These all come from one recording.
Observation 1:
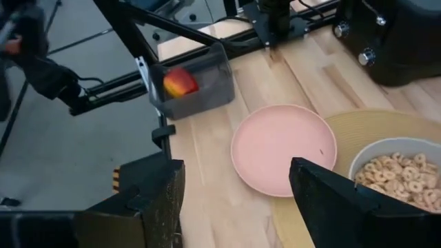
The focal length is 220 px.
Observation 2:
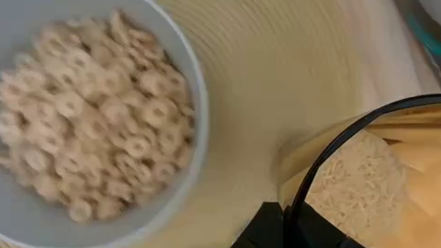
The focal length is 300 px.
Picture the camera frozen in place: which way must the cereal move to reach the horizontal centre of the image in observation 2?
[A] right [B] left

A

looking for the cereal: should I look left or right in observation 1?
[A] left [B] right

B

